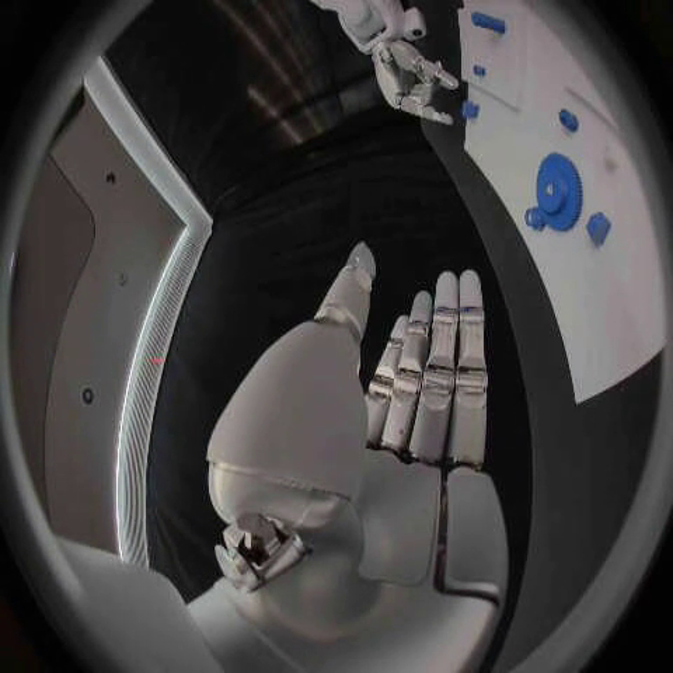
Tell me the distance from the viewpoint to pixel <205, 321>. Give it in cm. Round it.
95 centimetres.

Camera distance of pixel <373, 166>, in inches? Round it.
38 inches.

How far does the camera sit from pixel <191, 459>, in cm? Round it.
69 centimetres.

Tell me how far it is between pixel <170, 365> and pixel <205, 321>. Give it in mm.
384 millimetres.

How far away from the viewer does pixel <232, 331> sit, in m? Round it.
0.85 metres.

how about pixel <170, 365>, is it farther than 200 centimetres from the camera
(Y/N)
N.

